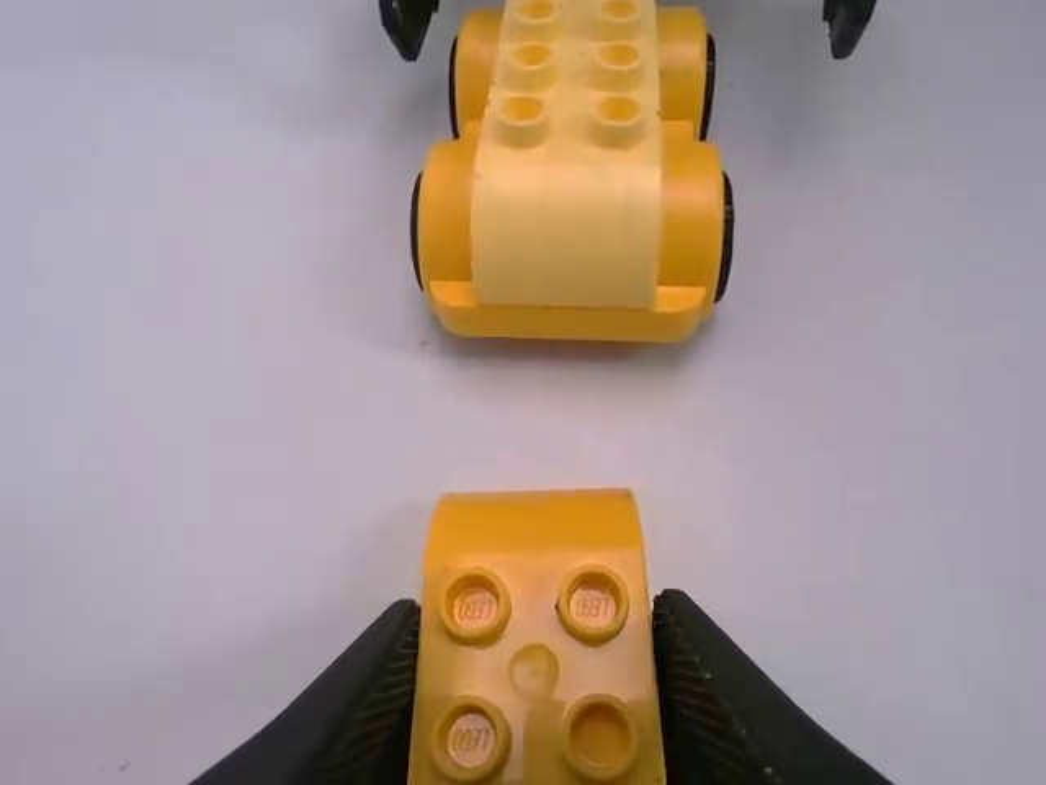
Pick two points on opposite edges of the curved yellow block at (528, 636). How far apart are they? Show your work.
Actual size: about 3.1 cm
Endpoints: (420, 636), (652, 636)
Size in pixels = 652 - 420 = 232 px
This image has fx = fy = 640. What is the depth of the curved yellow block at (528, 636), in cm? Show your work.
Depth = focal length * actual size / size in pixels = 640 * 3.1 / 232 = 8.6 cm
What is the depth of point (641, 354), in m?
0.134
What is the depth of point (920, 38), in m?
0.187
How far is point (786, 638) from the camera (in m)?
0.104
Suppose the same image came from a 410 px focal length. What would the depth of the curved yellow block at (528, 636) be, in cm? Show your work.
Depth = focal length * actual size / size in pixels = 410 * 3.1 / 232 = 5.5 cm
